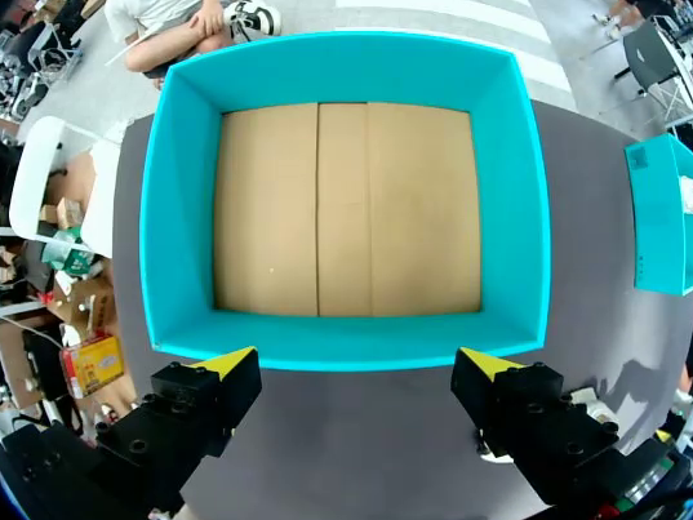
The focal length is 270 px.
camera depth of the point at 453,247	0.330m
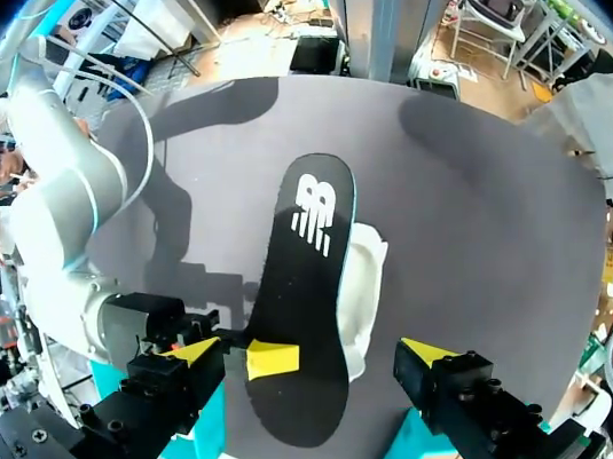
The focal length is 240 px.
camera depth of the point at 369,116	0.413m
